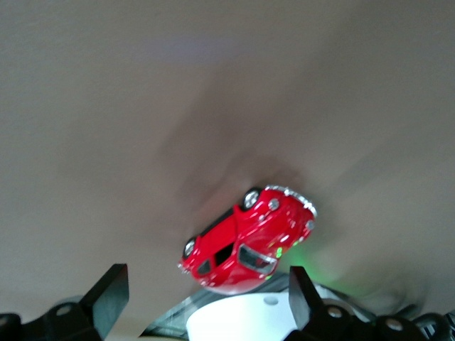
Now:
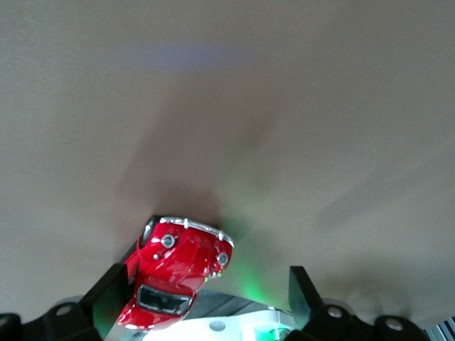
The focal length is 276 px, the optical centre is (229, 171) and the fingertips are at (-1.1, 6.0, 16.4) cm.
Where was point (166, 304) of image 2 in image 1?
[257, 264]
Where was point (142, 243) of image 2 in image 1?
[245, 207]
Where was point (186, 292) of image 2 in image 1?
[273, 255]
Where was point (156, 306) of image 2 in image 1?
[249, 265]
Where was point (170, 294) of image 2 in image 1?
[261, 255]
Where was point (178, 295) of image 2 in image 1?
[267, 257]
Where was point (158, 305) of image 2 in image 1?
[251, 264]
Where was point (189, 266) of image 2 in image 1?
[283, 230]
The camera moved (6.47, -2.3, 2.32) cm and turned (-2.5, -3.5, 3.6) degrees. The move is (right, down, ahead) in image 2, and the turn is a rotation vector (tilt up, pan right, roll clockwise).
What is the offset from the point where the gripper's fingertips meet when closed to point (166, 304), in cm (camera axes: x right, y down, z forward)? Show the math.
In image 1: (257, 264)
Lens distortion: small
Corrected for the turn = (257, 264) rotated by (2.5, 3.5, -3.6) degrees = (279, 249)
Disparity in x = 279 - 166 = 113 px
Pixels from centre = 279 - 229 = 50 px
Depth = (focal length * move right - pixels from centre * move ahead) / disparity = (276 * 6.47 - 50 * 2.32) / 113 = (1785.72 - 116) / 113 = 1669.72 / 113 = 14.8 cm
Right of the camera = (x - centre x) * depth / focal length = (166 - 229) * 14.8 / 276 = -3.4 cm
Down from the camera = (y - centre y) * depth / focal length = (304 - 171) * 14.8 / 276 = 7.1 cm
From the fingertips = (right, down, depth) - fingertips = (-3.4, 7.1, 14.8) - (-1.1, 6.0, 16.4) = (-2.3, 1.1, -1.6) cm
Would closing now pinch that exact spot? maybe
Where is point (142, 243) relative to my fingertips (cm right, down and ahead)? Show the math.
In image 1: (245, 207)
Lens distortion: small
Corrected for the turn = (245, 207) rotated by (2.5, 3.5, -3.6) degrees = (264, 193)
Disparity in x = 264 - 142 = 122 px
Pixels from centre = 264 - 229 = 35 px
Depth = (focal length * move right - pixels from centre * move ahead) / disparity = (276 * 6.47 - 35 * 2.32) / 122 = (1785.72 - 81.2) / 122 = 1704.52 / 122 = 14.0 cm
Right of the camera = (x - centre x) * depth / focal length = (142 - 229) * 14.0 / 276 = -4.4 cm
Down from the camera = (y - centre y) * depth / focal length = (243 - 171) * 14.0 / 276 = 3.7 cm
From the fingertips = (right, down, depth) - fingertips = (-4.4, 3.7, 14.0) - (-1.1, 6.0, 16.4) = (-3.3, -2.3, -2.4) cm
Would closing now pinch that exact spot? no
